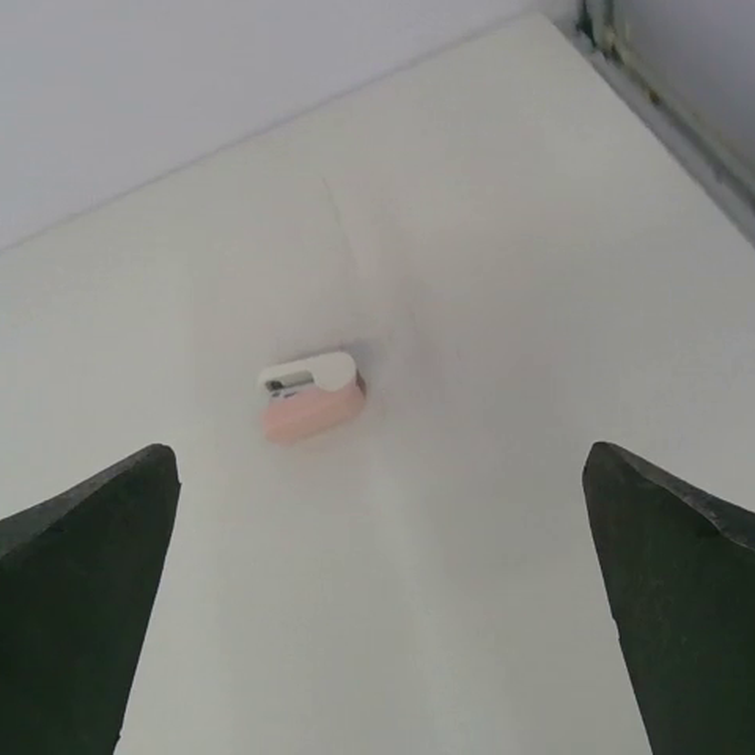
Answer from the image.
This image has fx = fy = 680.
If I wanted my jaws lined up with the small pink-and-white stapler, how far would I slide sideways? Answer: Around 40 mm left.
